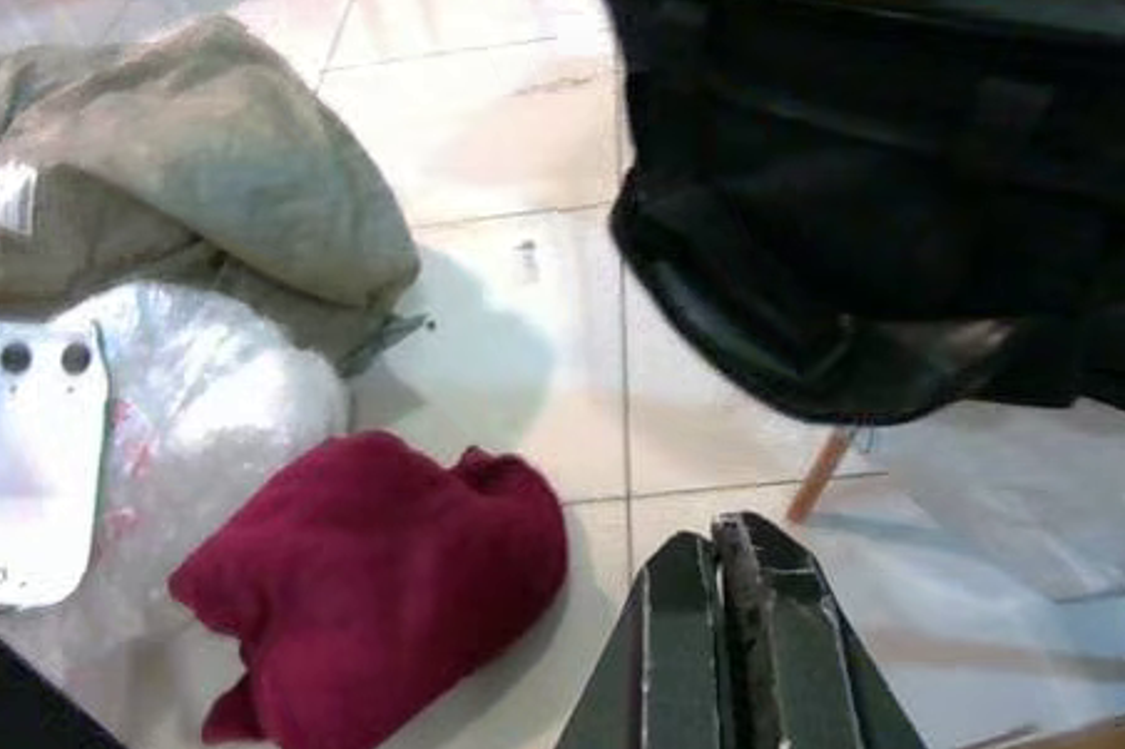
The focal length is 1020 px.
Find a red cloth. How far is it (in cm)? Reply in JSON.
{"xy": [379, 571], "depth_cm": 85.3}
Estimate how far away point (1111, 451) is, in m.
0.642
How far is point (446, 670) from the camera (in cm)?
89.1
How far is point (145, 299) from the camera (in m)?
0.917
